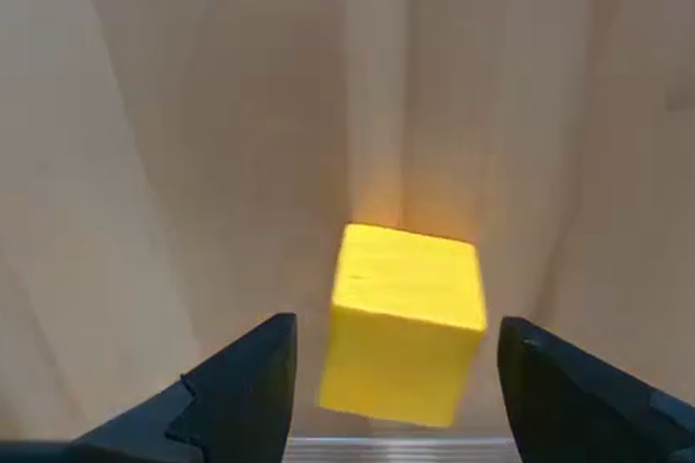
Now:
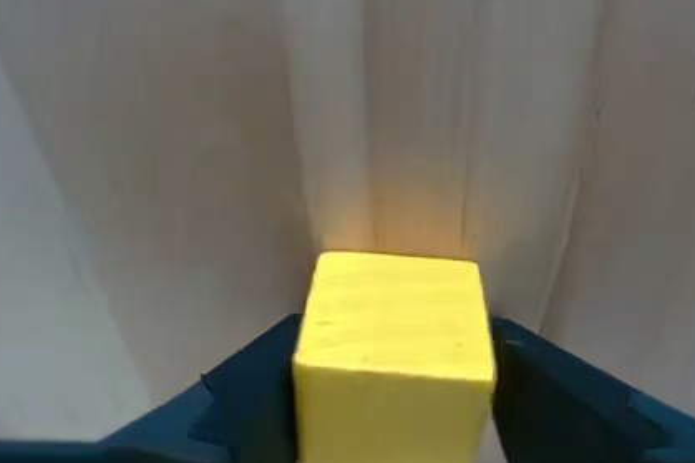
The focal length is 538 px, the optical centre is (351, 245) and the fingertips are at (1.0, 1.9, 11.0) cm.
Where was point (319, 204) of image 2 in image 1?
[360, 181]
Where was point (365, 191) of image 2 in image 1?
[398, 175]
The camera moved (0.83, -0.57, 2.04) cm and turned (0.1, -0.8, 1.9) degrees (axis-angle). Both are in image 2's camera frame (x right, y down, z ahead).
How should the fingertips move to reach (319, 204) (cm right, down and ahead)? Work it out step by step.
Same point in image 1: (360, 181)
Lens distortion: small
With the camera's turn undone = (360, 181) rotated by (-0.1, 0.8, -1.9) degrees = (365, 182)
Parallax in x = 365 - 319 = 46 px
Pixels from centre = 365 - 351 = 14 px
Depth = (focal length · move right - pixels from centre · move ahead) / parallax = (538 · 0.83 - 14 · 2.04) / 46 = (446.54 - 28.56) / 46 = 417.98 / 46 = 9.1 cm
Right of the camera = (x - centre x) · depth / focal length = (319 - 351) · 9.1 / 538 = -0.5 cm
Down from the camera = (y - centre y) · depth / focal length = (204 - 245) · 9.1 / 538 = -0.7 cm
From the fingertips = (right, down, depth) - fingertips = (-0.5, -0.7, 9.1) - (1.0, 1.9, 11.0) = (-1.5, -2.6, -1.9) cm
Would the fingertips close on that exact spot? no
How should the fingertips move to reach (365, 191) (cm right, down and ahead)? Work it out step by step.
Same point in image 1: (398, 175)
Lens distortion: small
With the camera's turn undone = (398, 175) rotated by (-0.1, 0.8, -1.9) degrees = (403, 174)
Parallax in x = 403 - 365 = 38 px
Pixels from centre = 403 - 351 = 52 px
Depth = (focal length · move right - pixels from centre · move ahead) / parallax = (538 · 0.83 - 52 · 2.04) / 38 = (446.54 - 106.08) / 38 = 340.46 / 38 = 9.0 cm
Right of the camera = (x - centre x) · depth / focal length = (365 - 351) · 9.0 / 538 = 0.2 cm
Down from the camera = (y - centre y) · depth / focal length = (191 - 245) · 9.0 / 538 = -0.9 cm
From the fingertips = (right, down, depth) - fingertips = (0.2, -0.9, 9.0) - (1.0, 1.9, 11.0) = (-0.8, -2.8, -2.0) cm
Would the fingertips close on that exact spot? no
